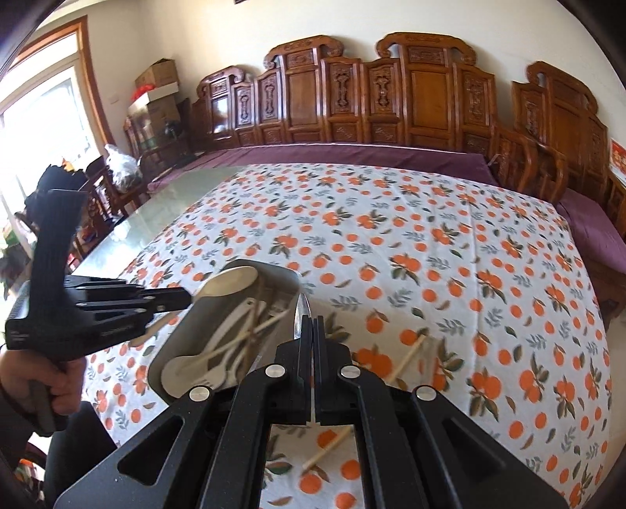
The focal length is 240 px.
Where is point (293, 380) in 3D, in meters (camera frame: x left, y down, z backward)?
(0.007, 0.041, -0.077)

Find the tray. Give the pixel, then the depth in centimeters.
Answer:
(183, 333), 26.0 centimeters

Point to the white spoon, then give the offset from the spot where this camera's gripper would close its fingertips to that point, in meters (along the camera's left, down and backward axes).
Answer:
(231, 283), offset (0.107, -0.011, -0.176)

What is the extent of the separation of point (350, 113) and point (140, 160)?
1.459 metres

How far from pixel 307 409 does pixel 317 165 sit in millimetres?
699

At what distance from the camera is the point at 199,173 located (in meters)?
0.874

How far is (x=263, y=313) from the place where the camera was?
311mm

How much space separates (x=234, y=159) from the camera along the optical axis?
1278mm

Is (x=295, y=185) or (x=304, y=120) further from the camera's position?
(x=304, y=120)

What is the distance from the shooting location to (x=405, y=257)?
0.351 meters

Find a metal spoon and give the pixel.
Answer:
(302,313)

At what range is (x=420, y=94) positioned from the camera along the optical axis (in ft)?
2.889

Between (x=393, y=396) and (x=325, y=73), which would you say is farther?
(x=325, y=73)

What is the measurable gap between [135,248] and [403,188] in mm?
704

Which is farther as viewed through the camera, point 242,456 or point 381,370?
point 381,370

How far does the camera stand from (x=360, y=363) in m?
0.246

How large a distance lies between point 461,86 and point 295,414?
134.4cm

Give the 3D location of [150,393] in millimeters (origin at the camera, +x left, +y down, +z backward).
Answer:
(220, 175, -238)

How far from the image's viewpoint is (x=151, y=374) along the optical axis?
210 mm

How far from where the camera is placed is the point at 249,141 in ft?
4.835
